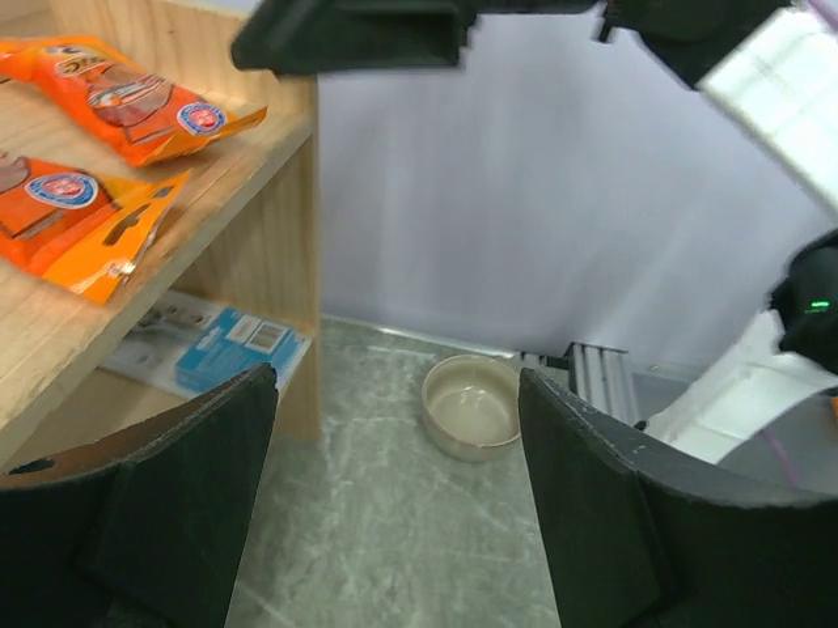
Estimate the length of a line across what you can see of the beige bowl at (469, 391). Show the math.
Real size ~ 14.3 cm
Opposite edges: (469, 356), (472, 460)
Size in the image = sqrt((472 - 469)**2 + (460 - 356)**2) = 104 px
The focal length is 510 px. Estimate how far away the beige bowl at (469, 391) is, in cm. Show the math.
Depth = focal length * real size / size in the image = 510 * 14.3 / 104 = 70.1 cm
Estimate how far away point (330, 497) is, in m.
0.603
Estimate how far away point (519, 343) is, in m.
0.854
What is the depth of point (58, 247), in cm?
19.8
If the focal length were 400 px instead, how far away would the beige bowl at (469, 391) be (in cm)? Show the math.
Depth = focal length * real size / size in the image = 400 * 14.3 / 104 = 55.0 cm
